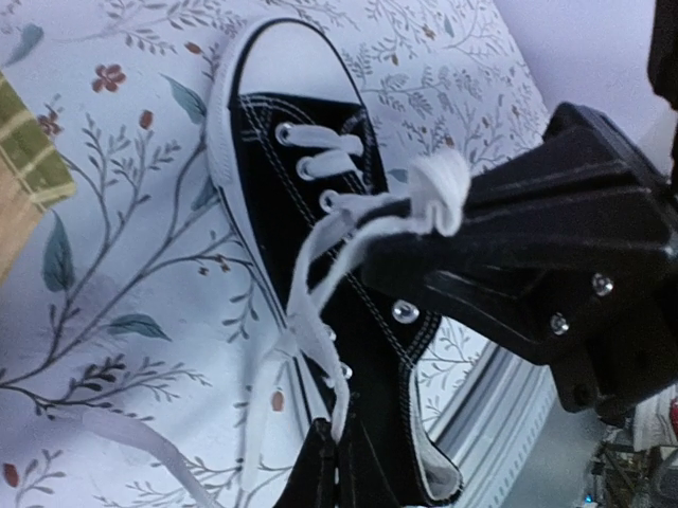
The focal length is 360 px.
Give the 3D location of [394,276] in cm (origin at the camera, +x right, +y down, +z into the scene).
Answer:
(1.4, 0.7, 8.6)

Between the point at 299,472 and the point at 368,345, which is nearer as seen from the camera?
the point at 299,472

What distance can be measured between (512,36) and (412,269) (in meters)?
0.562

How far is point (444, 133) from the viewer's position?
27.4 cm

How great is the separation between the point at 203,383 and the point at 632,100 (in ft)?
2.096

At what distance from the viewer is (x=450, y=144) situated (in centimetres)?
27.7

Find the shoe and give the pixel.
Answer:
(307, 222)

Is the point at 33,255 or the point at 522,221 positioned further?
the point at 33,255

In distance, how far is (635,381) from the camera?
8.0 centimetres

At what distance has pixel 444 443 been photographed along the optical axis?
0.234 m

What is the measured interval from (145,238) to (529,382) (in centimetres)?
36.2

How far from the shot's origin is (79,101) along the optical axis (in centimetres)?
12.3

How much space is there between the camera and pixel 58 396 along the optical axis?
10.7 centimetres

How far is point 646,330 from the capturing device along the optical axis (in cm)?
7.7

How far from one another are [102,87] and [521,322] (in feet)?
0.630

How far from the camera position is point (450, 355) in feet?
0.804

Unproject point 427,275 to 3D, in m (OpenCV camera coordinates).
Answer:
(0.022, 0.006, 0.086)

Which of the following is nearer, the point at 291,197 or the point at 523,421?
the point at 291,197
